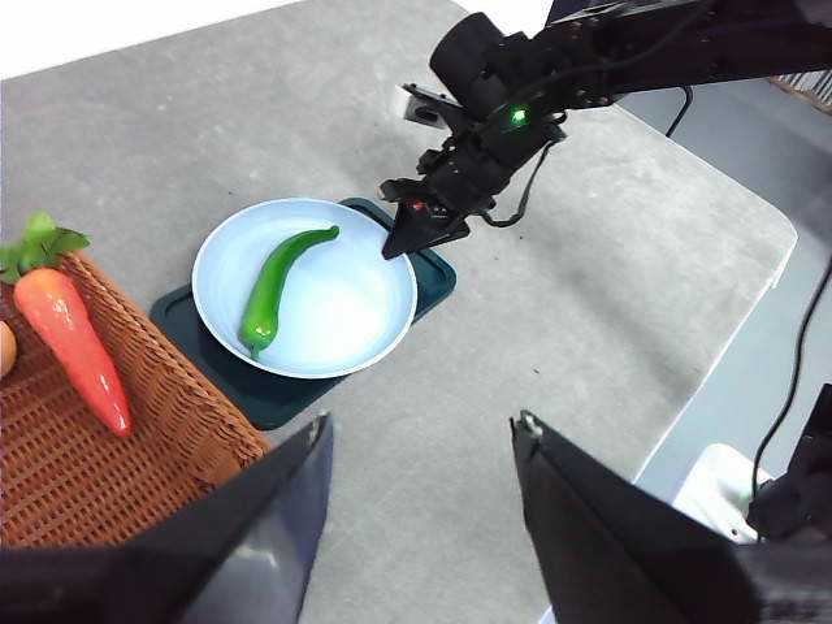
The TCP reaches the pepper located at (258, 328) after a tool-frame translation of 15 cm to the left, 12 cm down and 37 cm forward.
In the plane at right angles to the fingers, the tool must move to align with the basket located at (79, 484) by 24 cm to the left and 19 cm down.
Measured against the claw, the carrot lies left.
